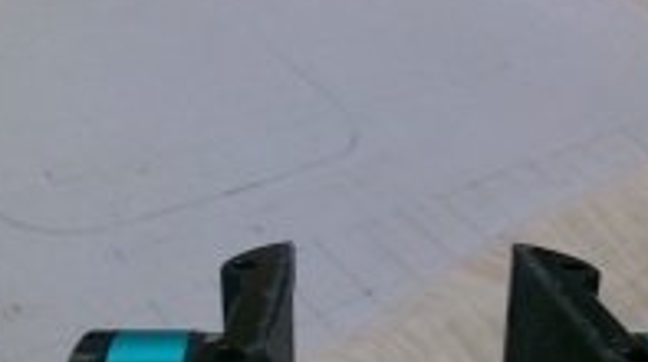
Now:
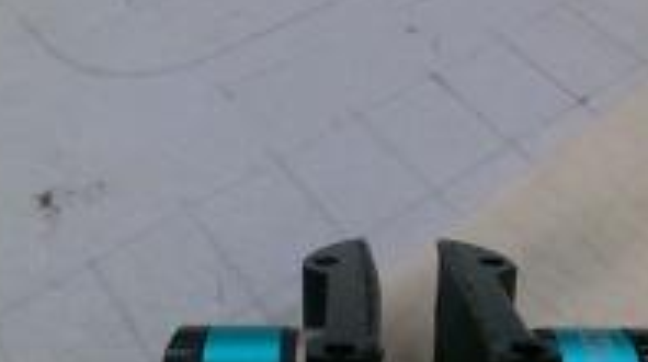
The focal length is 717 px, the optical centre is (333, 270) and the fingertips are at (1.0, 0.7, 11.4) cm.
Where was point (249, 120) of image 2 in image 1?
[135, 276]
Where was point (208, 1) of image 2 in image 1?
[111, 186]
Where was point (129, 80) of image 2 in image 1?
[45, 234]
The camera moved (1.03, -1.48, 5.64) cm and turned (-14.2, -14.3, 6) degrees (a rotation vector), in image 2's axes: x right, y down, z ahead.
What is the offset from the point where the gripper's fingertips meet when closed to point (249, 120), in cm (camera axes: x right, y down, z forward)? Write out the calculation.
Same point in image 1: (135, 276)
Lens distortion: small
Without the rotation = (135, 276) rotated by (14.2, 14.3, -6) degrees = (309, 109)
Shift in x = 309 - 249 = 60 px
Pixels from centre = 309 - 333 = -24 px
Depth = (focal length × move right - pixels from centre × move ahead) / shift = (717 × 1.03 - (-24) × 5.64) / 60 = (738.51 - (-135.36)) / 60 = 873.87 / 60 = 14.6 cm
Right of the camera = (x - centre x) × depth / focal length = (249 - 333) × 14.6 / 717 = -1.7 cm
Down from the camera = (y - centre y) × depth / focal length = (120 - 270) × 14.6 / 717 = -3.1 cm
From the fingertips = (right, down, depth) - fingertips = (-1.7, -3.1, 14.6) - (1.0, 0.7, 11.4) = (-2.7, -3.8, 3.2) cm
Between the fingers? no
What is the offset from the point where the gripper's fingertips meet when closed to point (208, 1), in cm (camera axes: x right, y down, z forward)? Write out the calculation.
Same point in image 1: (111, 186)
Lens distortion: small
Without the rotation = (111, 186) rotated by (14.2, 14.3, -6) degrees = (273, 20)
Shift in x = 273 - 208 = 65 px
Pixels from centre = 273 - 333 = -60 px
Depth = (focal length × move right - pixels from centre × move ahead) / shift = (717 × 1.03 - (-60) × 5.64) / 65 = (738.51 - (-338.4)) / 65 = 1076.91 / 65 = 16.6 cm
Right of the camera = (x - centre x) × depth / focal length = (208 - 333) × 16.6 / 717 = -2.9 cm
Down from the camera = (y - centre y) × depth / focal length = (1 - 270) × 16.6 / 717 = -6.2 cm
From the fingertips = (right, down, depth) - fingertips = (-2.9, -6.2, 16.6) - (1.0, 0.7, 11.4) = (-3.9, -6.9, 5.2) cm
Between the fingers? no
